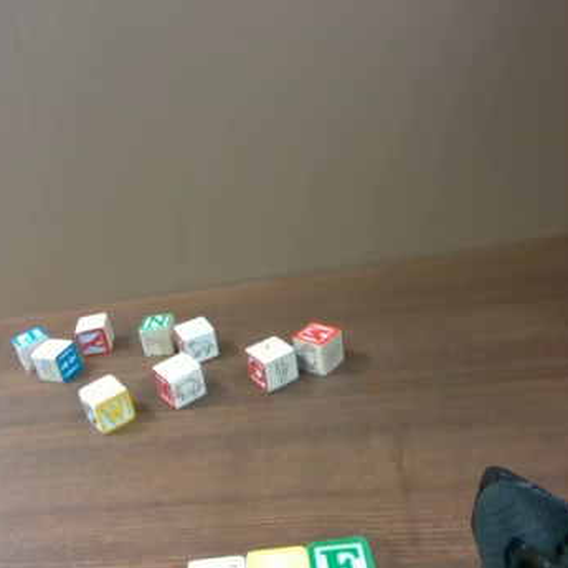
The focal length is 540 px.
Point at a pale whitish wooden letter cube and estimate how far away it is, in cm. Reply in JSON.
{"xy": [271, 355], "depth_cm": 42.7}
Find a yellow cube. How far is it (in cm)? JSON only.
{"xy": [278, 567], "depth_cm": 25.5}
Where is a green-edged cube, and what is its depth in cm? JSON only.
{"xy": [340, 558], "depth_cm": 25.3}
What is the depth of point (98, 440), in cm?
41.8
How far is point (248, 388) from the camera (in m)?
0.442
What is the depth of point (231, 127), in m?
0.565
